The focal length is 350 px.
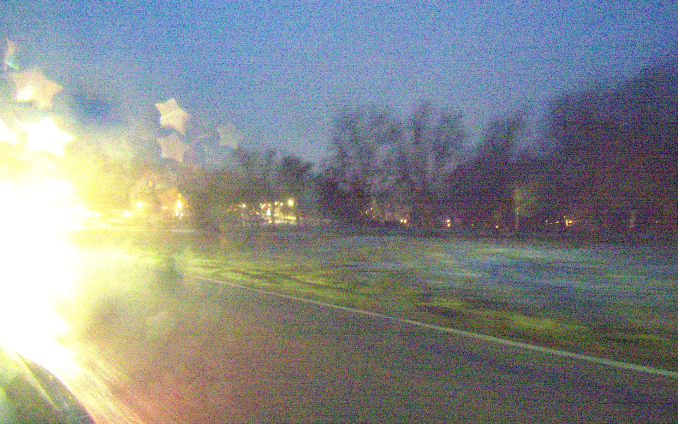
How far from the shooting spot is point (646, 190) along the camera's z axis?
2022 centimetres

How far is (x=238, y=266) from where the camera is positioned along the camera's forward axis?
1037cm

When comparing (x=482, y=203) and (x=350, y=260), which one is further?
(x=482, y=203)

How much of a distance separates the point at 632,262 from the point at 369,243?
8.42 m

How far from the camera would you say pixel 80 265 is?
11.8 m

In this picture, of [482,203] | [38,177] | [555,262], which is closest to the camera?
[555,262]

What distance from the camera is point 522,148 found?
78.9 ft

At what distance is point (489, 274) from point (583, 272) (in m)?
1.88

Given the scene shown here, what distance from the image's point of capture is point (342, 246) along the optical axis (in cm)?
1396

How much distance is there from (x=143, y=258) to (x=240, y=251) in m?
3.59

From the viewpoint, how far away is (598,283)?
636cm

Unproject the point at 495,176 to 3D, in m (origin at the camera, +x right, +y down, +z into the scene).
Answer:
(11.24, -2.33, 24.53)

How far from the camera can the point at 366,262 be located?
32.3 feet

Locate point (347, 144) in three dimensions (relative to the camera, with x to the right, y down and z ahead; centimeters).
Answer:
(115, -533, 2907)

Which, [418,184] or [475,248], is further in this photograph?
[418,184]

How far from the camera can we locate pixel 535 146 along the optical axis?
2234 cm

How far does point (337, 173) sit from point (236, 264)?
19107 millimetres

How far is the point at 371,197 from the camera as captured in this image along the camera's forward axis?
2607cm

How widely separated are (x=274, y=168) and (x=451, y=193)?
19.1m

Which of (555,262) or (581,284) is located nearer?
(581,284)

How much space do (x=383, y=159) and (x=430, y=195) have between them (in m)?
4.94

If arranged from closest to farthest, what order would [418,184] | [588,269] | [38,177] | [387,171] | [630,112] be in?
1. [588,269]
2. [630,112]
3. [387,171]
4. [418,184]
5. [38,177]

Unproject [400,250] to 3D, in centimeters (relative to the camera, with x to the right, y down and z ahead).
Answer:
(220, 127, 1155)
